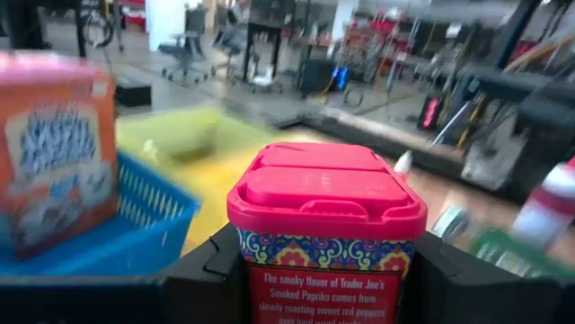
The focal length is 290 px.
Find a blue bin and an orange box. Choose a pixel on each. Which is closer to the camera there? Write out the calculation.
Blue bin: pixel (132, 246), depth ≈ 15.6 cm
Orange box: pixel (58, 166), depth ≈ 19.1 cm
Compare the depths: 15.6 < 19.1
Answer: blue bin
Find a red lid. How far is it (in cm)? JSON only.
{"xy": [322, 190], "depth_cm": 6.9}
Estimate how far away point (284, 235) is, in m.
0.065
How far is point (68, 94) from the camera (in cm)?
18.2
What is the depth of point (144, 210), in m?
0.227
